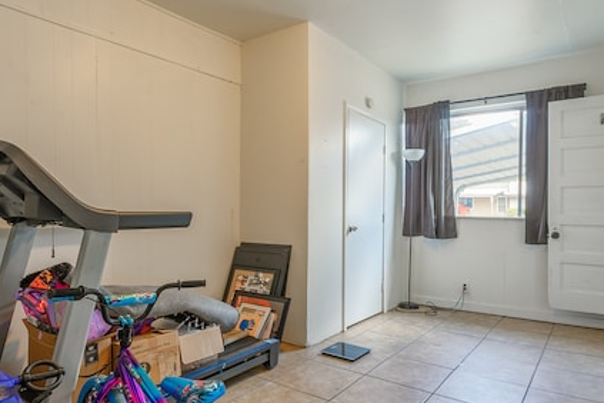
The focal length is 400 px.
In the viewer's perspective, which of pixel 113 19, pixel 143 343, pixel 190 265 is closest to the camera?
pixel 143 343

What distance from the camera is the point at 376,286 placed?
178 inches

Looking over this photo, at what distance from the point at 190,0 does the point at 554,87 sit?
365 centimetres

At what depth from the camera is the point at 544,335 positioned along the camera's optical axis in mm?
3857

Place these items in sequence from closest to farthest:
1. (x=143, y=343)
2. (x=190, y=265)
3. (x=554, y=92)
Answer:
(x=143, y=343)
(x=190, y=265)
(x=554, y=92)

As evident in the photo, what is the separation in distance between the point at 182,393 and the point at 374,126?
3691 millimetres

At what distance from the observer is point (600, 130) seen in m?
3.87

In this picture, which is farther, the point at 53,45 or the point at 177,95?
the point at 177,95

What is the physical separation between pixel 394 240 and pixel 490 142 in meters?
1.59

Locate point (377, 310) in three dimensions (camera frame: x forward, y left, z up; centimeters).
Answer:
(455, -86, -124)

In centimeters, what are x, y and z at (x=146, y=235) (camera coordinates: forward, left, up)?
(308, 118, -26)

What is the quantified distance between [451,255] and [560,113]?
189cm

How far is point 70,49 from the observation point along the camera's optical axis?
2.66 meters

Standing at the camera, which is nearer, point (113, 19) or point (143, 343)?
point (143, 343)

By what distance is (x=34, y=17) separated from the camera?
249cm

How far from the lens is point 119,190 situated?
9.65 ft

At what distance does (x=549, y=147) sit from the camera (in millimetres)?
4119

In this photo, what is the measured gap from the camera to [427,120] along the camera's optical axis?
4.85 meters

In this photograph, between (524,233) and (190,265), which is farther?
(524,233)

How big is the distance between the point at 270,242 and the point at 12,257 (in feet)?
6.65

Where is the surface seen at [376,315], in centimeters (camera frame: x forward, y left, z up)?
(452, -84, -128)

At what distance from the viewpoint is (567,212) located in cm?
404

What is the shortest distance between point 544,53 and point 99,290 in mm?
4550
